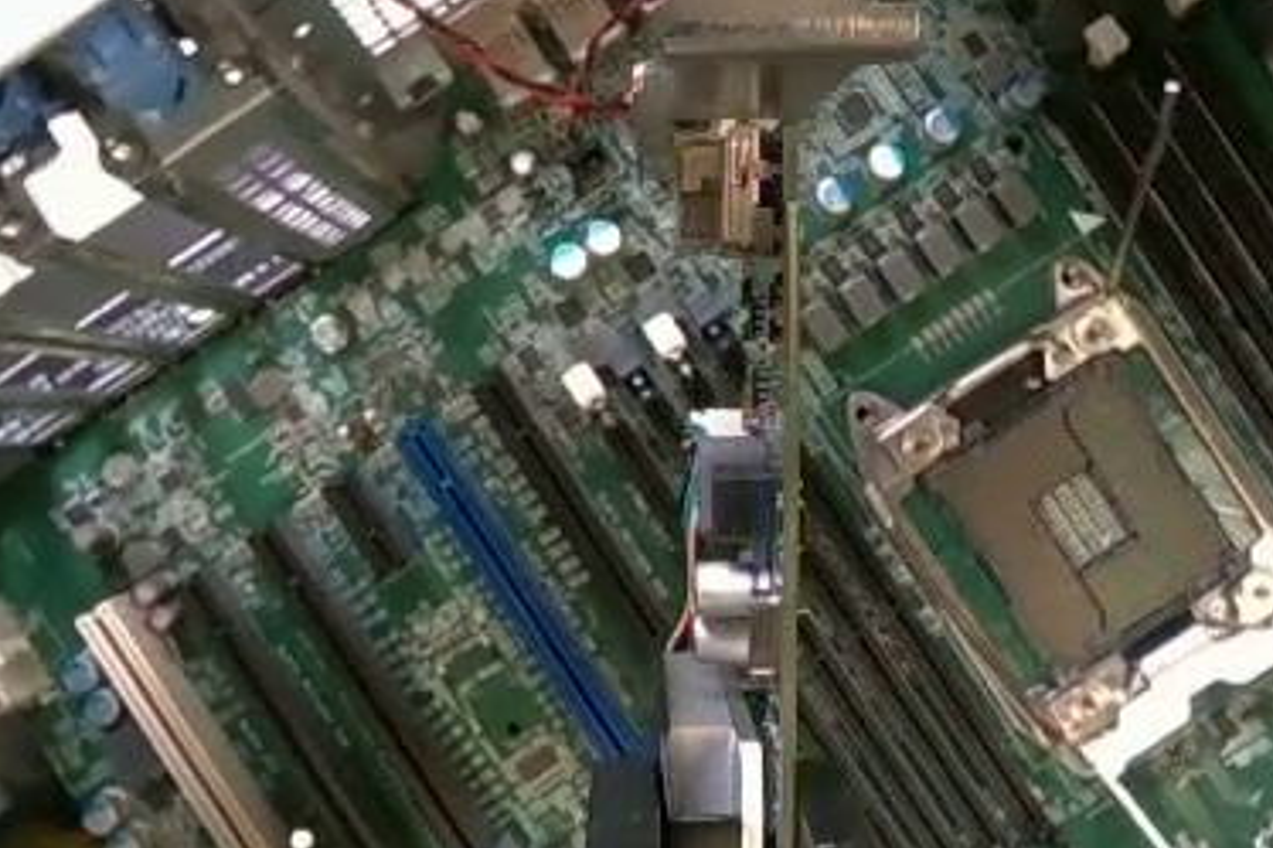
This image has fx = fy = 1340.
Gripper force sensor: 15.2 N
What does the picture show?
It shows a close view of a green computer motherboard with expansion slots, a processor socket and metal port housings, with a card-like part seen edge-on in the middle.
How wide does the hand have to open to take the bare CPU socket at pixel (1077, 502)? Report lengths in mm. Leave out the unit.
48
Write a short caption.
A green motherboard seen up close from above.
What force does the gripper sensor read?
The gripper force sensor reads 15.2 N.
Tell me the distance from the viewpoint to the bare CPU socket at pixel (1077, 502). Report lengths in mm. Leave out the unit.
302
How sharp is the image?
Somewhat soft and blurry
